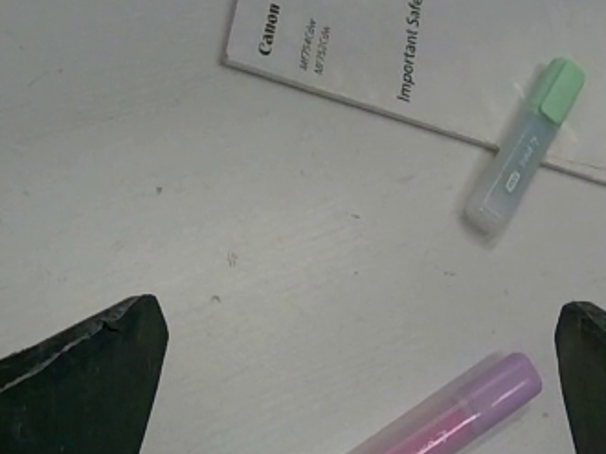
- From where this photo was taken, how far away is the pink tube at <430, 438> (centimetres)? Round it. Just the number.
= 32
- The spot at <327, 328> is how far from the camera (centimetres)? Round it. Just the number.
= 34
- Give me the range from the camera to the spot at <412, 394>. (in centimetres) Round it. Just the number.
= 34
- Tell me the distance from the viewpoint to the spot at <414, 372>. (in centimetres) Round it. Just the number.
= 34
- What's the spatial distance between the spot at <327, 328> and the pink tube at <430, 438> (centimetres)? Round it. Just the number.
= 7
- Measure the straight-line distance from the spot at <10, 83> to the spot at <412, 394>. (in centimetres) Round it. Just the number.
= 23
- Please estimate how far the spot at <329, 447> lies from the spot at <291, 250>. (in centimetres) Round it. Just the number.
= 9
